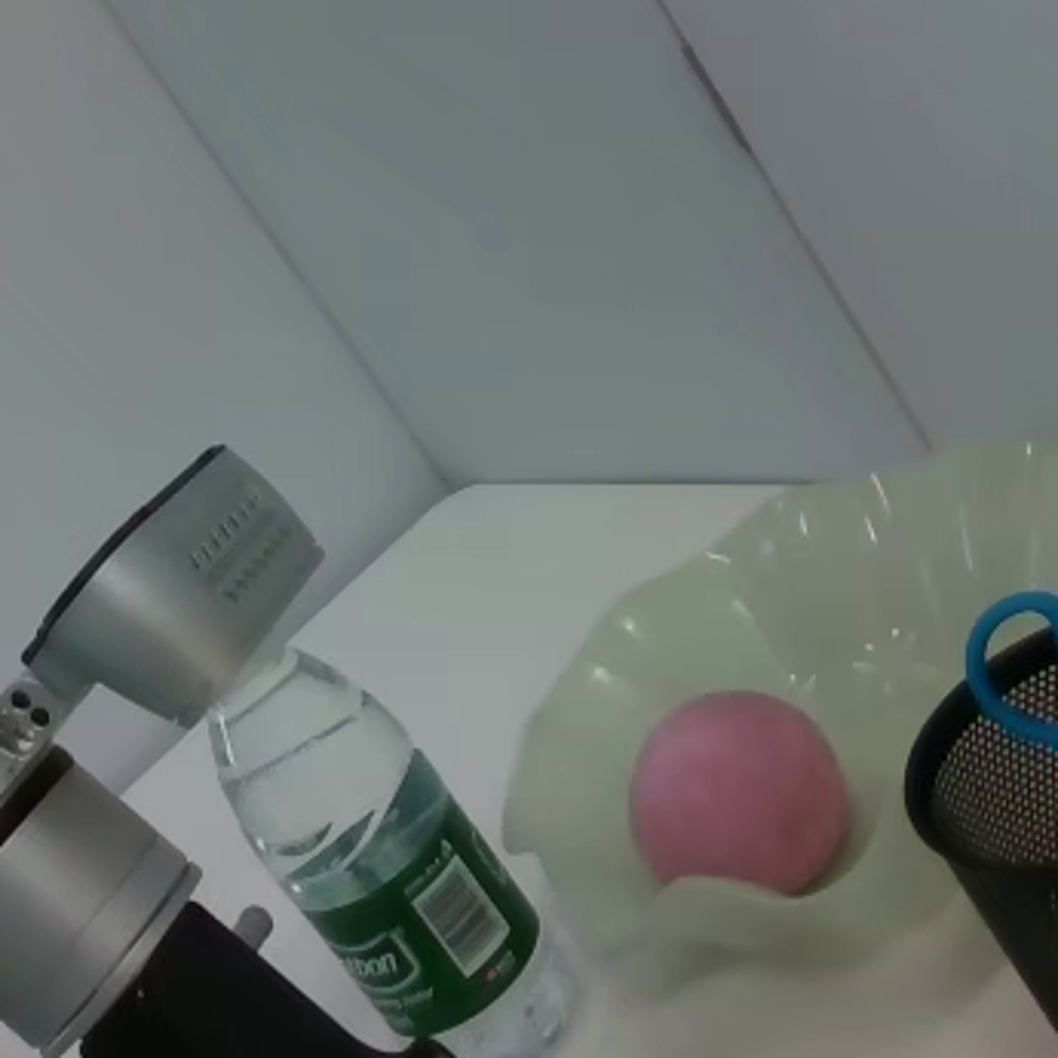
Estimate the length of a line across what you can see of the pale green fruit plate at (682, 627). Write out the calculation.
Actual span ≈ 21.0 cm
Edge pixels: (627, 962), (1002, 442)
Apparent span = √((1002 - 627)² + (962 - 442)²) = 641 px
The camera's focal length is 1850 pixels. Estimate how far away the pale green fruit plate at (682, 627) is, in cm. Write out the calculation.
Distance from the camera = focal length · actual span / apparent span = 1850 · 21.0 / 641 = 60.6 cm
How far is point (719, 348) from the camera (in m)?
0.786
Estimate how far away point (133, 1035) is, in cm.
42.5
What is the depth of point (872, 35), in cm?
60.3
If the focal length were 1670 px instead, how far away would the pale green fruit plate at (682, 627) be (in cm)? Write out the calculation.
Distance from the camera = focal length · actual span / apparent span = 1670 · 21.0 / 641 = 54.7 cm
